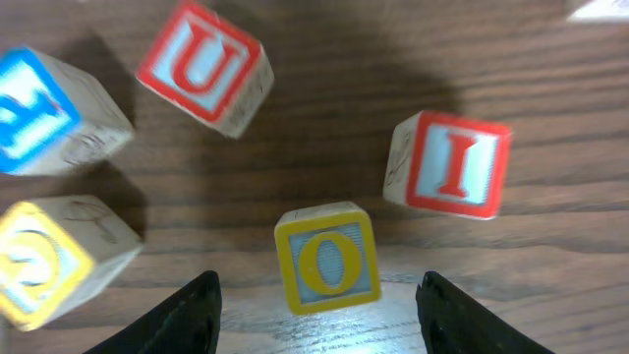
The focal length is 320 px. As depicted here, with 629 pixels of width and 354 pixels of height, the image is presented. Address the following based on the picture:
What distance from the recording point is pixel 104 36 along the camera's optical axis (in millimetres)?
127

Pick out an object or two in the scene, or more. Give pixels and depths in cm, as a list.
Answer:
- blue cube (39, 113): 9.7 cm

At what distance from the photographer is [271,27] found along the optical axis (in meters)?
0.13

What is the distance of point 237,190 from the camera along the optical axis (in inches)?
5.05

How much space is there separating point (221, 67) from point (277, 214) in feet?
0.19

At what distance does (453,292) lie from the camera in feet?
0.26

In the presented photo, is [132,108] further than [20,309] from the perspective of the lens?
Yes

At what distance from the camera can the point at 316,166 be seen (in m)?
0.13

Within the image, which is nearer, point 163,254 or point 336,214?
point 336,214

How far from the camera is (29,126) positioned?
97mm

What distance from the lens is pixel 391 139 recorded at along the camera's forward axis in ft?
0.42

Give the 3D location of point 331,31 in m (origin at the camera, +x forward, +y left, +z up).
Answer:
(0.129, -0.006, 0.059)

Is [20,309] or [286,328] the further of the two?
[286,328]

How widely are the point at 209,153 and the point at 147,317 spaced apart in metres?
0.07

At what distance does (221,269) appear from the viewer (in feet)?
0.42

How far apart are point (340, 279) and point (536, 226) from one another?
0.294ft

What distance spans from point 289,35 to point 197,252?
0.311 feet

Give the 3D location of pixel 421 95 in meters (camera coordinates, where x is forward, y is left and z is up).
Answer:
(0.129, -0.042, 0.033)
